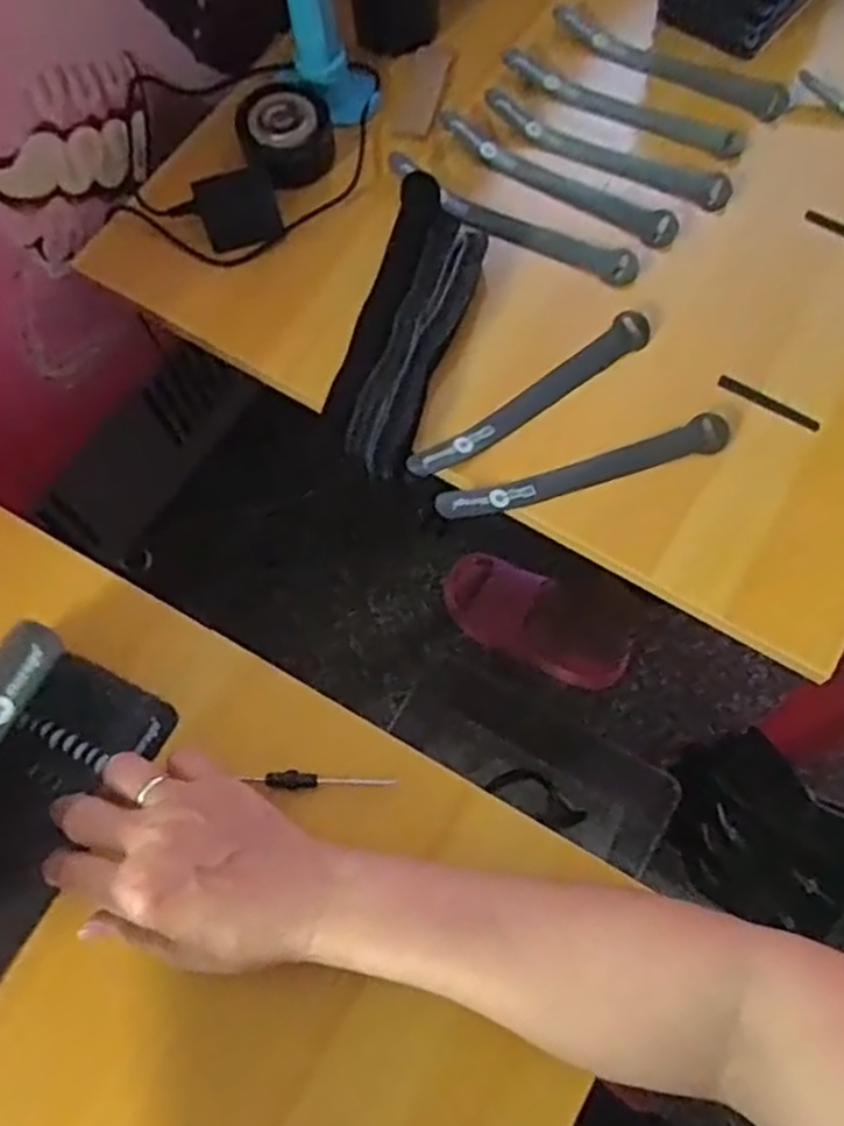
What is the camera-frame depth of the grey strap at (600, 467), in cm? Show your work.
Edge pixels: (440, 515), (730, 428)
Actual span across the line of sight ≈ 19.4 cm
Span in the image = sqrt((730 - 440)^2 + (515 - 428)^2) = 303 px
Focal length ≈ 810 px
Distance from the camera = focal length * actual span / span in the image = 810 * 19.4 / 303 = 51.9 cm
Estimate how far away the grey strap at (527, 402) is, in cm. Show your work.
Edge pixels: (417, 476), (647, 321)
Actual span across the line of sight ≈ 18.5 cm
Span in the image = sqrt((647 - 417)^2 + (476 - 321)^2) = 277 px
Distance from the camera = focal length * actual span / span in the image = 810 * 18.5 / 277 = 54.1 cm
